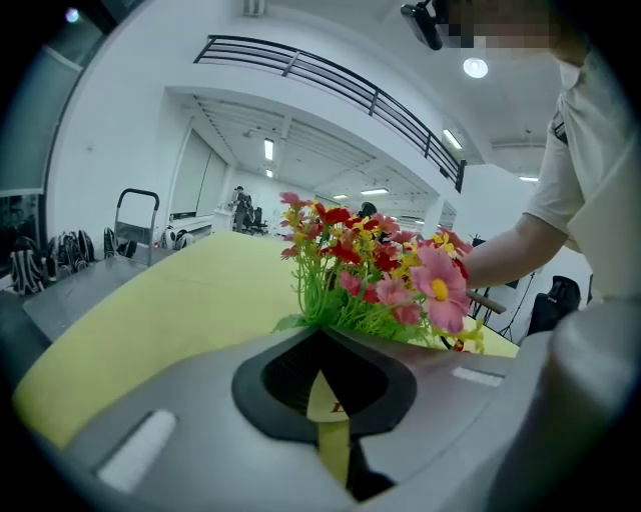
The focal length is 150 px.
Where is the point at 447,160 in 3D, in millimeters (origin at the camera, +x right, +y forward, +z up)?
(3180, 2758, 2330)

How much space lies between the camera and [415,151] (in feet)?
7.159

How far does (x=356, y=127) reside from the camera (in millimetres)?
1818

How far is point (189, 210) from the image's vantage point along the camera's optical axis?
331.6 centimetres

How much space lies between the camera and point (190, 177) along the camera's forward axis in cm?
283.8

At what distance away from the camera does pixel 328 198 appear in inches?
214.20

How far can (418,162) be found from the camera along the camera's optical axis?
7.474ft

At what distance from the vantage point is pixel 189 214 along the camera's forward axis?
11.025 feet

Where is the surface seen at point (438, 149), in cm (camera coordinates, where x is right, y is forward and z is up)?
(275.2, 257.0, 242.7)

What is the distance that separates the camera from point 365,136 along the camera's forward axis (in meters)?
1.903

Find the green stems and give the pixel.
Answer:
(331, 301)

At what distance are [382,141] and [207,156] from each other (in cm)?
441.1
